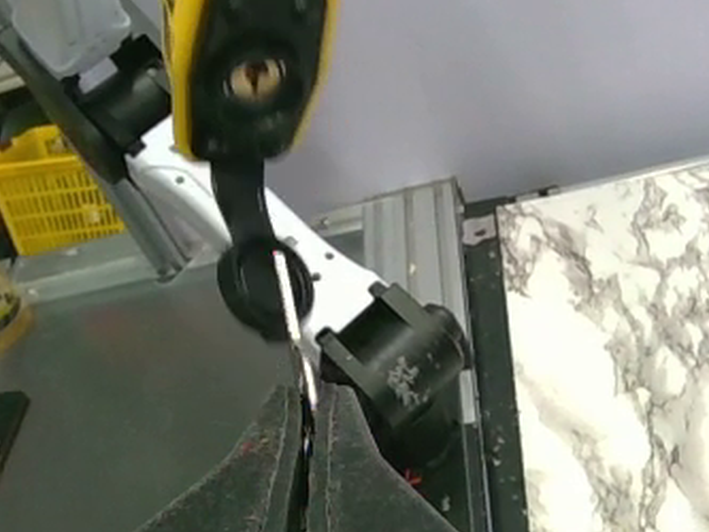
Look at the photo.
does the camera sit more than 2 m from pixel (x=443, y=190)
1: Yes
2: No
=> 2
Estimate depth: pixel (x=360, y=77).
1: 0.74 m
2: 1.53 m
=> 1
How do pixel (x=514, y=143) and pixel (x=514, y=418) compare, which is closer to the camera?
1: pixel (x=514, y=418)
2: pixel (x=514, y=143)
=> 1
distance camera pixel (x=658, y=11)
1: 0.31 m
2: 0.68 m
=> 2
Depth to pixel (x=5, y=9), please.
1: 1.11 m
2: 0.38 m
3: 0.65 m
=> 3
